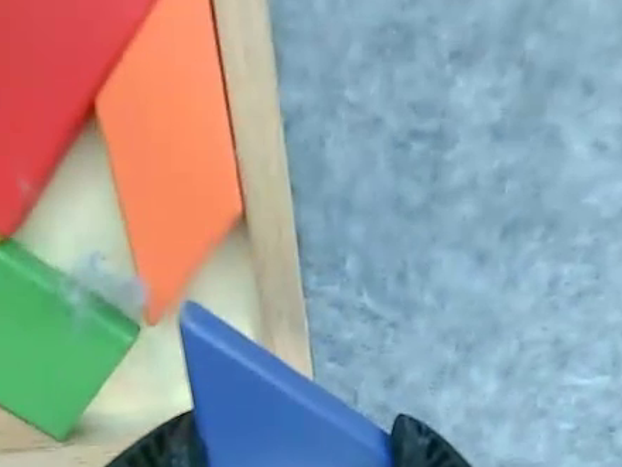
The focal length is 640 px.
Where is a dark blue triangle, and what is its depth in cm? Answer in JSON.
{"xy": [273, 449], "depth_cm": 11.3}
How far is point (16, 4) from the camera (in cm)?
11.8
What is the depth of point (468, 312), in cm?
14.9
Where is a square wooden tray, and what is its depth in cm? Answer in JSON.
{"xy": [262, 187], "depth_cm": 13.1}
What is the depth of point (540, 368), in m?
0.154
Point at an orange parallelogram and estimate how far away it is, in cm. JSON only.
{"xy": [171, 160], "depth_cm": 12.8}
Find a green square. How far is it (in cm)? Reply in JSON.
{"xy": [34, 343], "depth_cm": 14.4}
